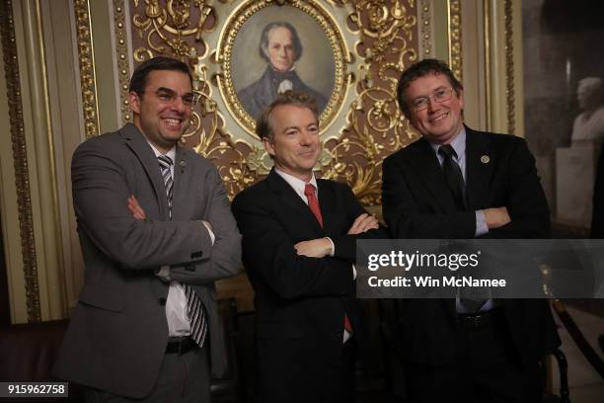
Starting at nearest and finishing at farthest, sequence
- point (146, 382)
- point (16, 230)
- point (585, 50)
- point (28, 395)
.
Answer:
point (146, 382) → point (28, 395) → point (16, 230) → point (585, 50)

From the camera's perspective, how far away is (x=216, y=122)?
317 centimetres

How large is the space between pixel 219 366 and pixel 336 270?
0.59 m

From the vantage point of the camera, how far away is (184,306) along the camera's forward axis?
1.84 meters

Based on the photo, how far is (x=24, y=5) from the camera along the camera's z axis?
2.81 meters

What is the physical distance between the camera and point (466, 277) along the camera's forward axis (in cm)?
183

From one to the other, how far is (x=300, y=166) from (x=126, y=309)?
0.82 m

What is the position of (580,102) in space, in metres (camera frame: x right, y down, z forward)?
(1.85, -0.66, 3.41)

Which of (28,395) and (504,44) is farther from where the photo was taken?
(504,44)

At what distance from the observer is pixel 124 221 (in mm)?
1670

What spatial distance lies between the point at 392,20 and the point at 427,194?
1786 mm

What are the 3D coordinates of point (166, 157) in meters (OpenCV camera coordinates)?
(-0.52, -0.17, 1.95)

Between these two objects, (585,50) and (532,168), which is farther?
(585,50)

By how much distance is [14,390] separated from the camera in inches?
84.9

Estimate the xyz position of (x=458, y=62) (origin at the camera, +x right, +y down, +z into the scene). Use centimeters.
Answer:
(106, -94, 347)

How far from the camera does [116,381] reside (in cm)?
172

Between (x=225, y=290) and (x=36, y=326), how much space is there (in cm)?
107

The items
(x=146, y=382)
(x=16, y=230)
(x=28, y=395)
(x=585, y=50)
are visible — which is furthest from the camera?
(x=585, y=50)

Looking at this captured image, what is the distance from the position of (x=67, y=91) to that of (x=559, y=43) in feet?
10.2

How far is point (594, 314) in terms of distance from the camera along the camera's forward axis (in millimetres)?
3211

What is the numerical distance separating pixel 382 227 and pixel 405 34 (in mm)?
1863

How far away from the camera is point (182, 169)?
195 centimetres

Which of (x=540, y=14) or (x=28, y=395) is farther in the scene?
(x=540, y=14)
